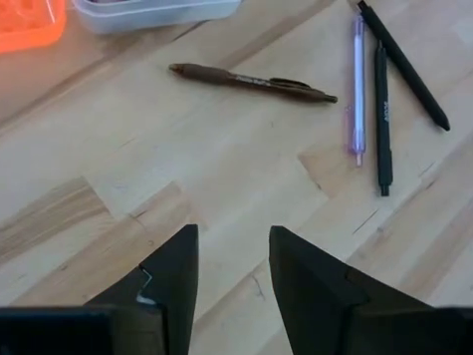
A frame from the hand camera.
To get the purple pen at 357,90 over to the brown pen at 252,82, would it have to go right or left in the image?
Left
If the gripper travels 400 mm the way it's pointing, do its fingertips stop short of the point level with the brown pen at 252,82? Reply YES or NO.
NO
